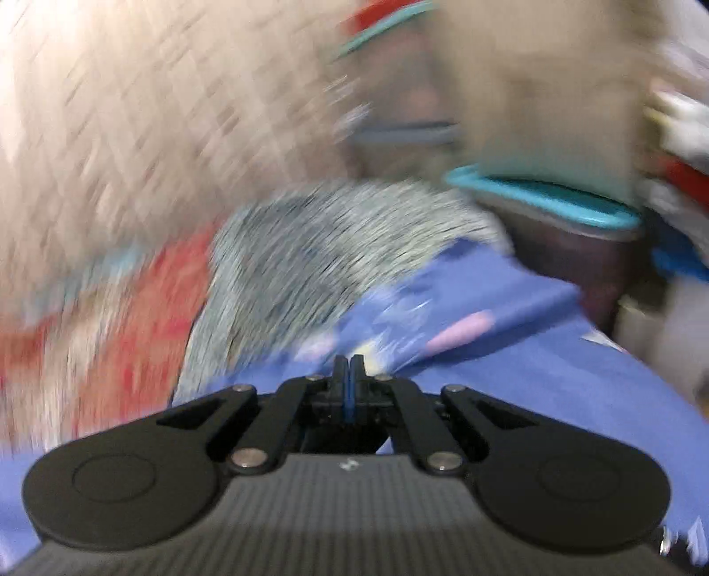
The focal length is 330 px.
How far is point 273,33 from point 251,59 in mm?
128

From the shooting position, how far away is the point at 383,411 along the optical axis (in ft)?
0.29

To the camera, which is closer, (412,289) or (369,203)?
(412,289)

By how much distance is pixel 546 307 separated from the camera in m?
0.42

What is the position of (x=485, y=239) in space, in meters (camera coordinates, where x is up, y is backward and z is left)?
(0.080, -0.535, -0.242)

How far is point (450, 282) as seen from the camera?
49.8 cm

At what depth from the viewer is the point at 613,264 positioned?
35.9cm

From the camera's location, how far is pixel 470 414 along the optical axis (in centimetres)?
7.1

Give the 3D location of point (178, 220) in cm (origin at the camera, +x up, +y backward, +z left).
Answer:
(24.0, -111.0, 62.6)

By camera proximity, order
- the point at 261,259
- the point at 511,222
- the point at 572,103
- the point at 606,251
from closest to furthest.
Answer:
the point at 572,103
the point at 606,251
the point at 511,222
the point at 261,259

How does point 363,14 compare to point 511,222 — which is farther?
point 363,14

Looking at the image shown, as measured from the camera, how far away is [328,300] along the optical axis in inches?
21.94

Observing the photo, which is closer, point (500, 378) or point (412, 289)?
point (500, 378)

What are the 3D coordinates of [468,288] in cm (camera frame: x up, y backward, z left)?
(-0.5, -47.6, -18.5)

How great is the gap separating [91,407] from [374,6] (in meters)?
1.21

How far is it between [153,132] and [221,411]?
1.21 meters

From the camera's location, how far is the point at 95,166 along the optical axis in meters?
0.88

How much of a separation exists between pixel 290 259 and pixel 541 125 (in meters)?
0.52

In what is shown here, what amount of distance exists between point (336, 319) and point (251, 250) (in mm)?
319

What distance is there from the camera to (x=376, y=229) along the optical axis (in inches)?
25.60

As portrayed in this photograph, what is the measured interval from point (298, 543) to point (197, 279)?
29.63 inches

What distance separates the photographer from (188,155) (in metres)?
1.02

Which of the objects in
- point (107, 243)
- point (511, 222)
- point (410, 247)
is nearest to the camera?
point (511, 222)
